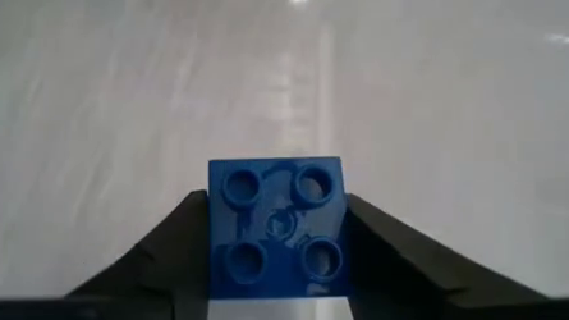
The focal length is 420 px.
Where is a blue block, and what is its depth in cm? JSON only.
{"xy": [276, 199], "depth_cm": 9.4}
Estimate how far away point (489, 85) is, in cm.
18.2
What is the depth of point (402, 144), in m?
0.166
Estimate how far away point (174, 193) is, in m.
0.148
